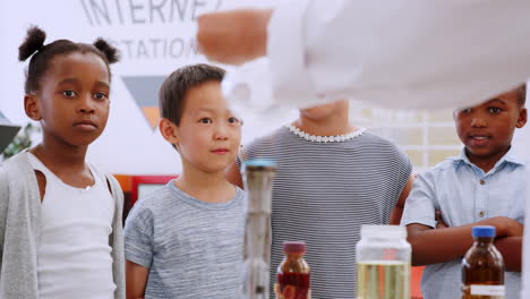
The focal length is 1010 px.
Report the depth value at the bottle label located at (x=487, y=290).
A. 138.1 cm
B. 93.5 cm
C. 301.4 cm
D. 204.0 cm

A

